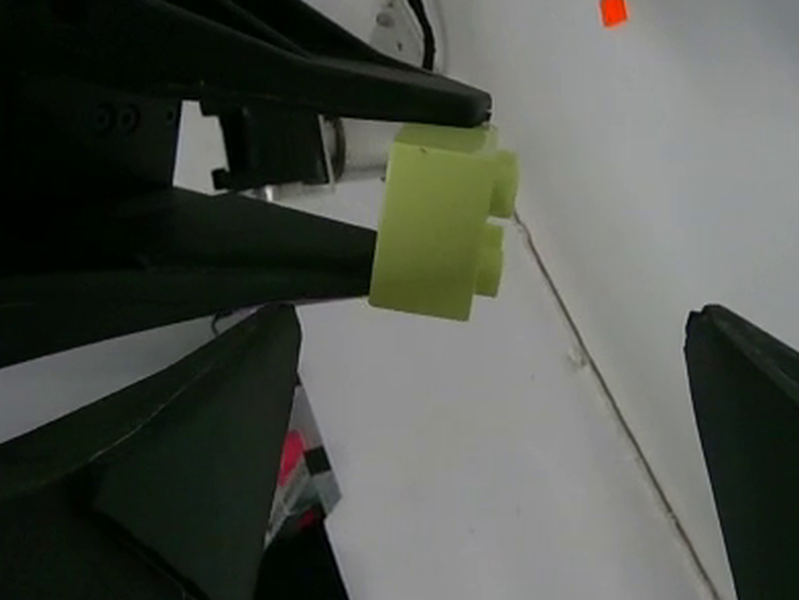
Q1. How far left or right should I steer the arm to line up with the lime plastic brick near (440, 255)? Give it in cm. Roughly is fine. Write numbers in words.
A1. left: one centimetre

